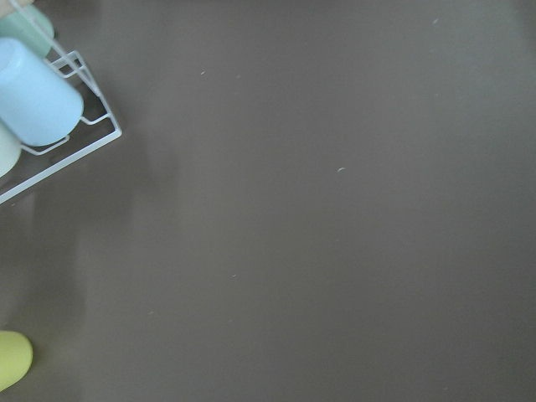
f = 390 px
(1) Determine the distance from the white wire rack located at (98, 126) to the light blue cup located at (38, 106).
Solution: 126 mm
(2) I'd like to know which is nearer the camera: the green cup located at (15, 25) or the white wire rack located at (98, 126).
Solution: the green cup
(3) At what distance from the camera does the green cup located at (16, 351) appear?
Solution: 414 mm
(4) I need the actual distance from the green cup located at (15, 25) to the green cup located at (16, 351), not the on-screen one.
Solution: 339 mm
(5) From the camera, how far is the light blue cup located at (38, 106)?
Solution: 372 mm
